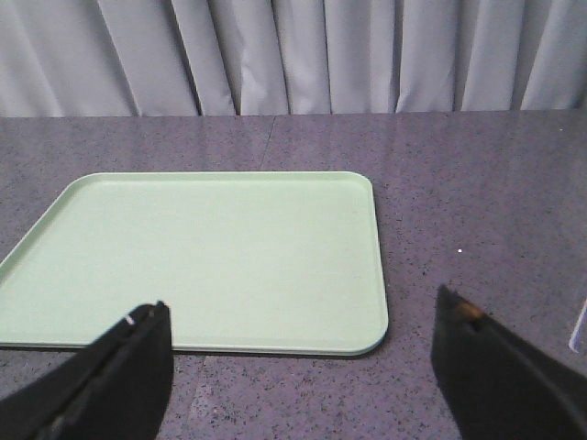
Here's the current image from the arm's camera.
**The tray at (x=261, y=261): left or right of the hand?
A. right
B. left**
B. left

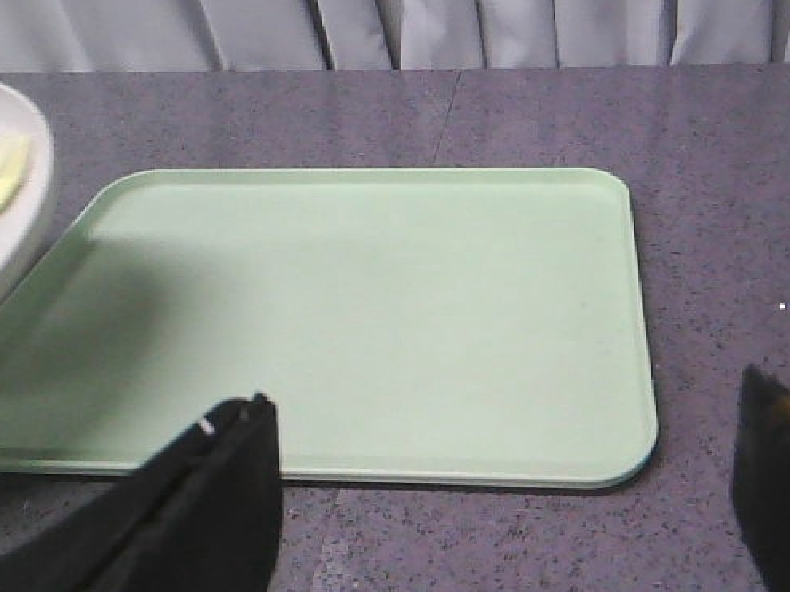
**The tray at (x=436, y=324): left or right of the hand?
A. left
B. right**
A. left

